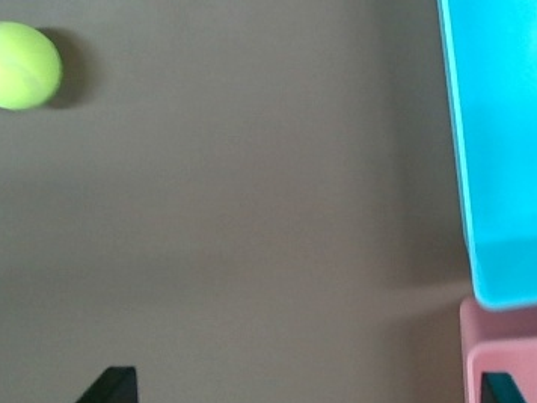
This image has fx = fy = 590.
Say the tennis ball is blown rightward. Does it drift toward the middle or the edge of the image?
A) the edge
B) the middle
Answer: B) the middle
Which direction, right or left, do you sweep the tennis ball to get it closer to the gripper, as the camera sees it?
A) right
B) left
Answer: A) right
